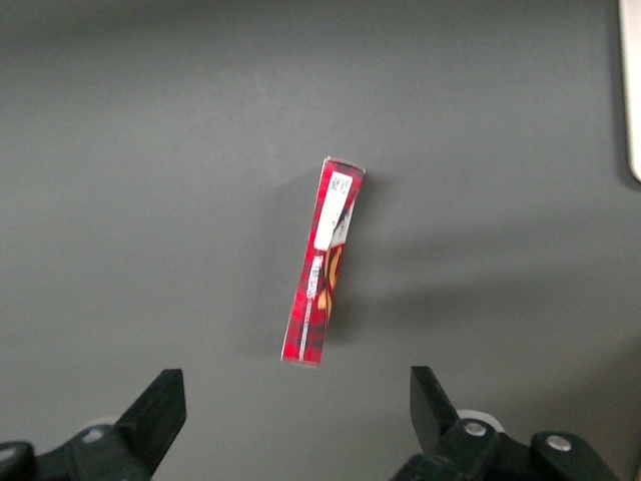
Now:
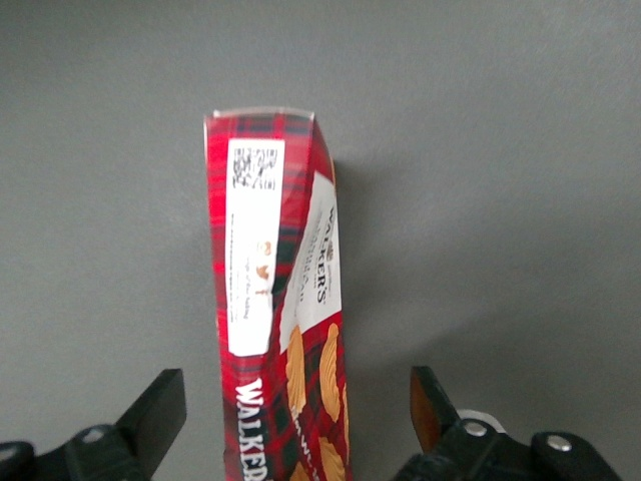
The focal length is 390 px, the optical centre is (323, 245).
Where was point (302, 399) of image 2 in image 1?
[329, 274]
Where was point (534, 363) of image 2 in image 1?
[428, 290]
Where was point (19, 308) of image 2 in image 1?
[179, 202]
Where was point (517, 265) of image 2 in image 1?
[434, 243]
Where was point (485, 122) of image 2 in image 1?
[440, 172]
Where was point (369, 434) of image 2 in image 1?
[343, 305]
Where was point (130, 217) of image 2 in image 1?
[250, 170]
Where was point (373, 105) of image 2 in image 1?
[389, 148]
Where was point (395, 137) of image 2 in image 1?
[395, 167]
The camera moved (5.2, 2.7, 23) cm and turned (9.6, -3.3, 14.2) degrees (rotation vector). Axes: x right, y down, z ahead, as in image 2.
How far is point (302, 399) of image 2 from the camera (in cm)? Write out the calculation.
Match in image 1: (329, 274)
Lens distortion: small
With the camera's turn undone = (329, 274) rotated by (-9.6, 3.3, -14.2) degrees = (367, 335)
Parallax in x = 367 − 302 = 65 px
Pixels from centre = 367 − 323 = 44 px
Depth = (focal length × move right − pixels from centre × move ahead) / parallax = (390 × 5.2 − 44 × 23) / 65 = (2028 − 1012) / 65 = 1016 / 65 = 15.6 cm
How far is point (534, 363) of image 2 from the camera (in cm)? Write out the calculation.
Match in image 1: (428, 290)
Lens distortion: small
With the camera's turn undone = (428, 290) rotated by (-9.6, 3.3, -14.2) degrees = (472, 327)
Parallax in x = 472 − 534 = -62 px
Pixels from centre = 472 − 323 = 149 px
Depth = (focal length × move right − pixels from centre × move ahead) / parallax = (390 × 5.2 − 149 × 23) / (-62) = (2028 − 3427) / (-62) = -1399 / (-62) = 22.6 cm
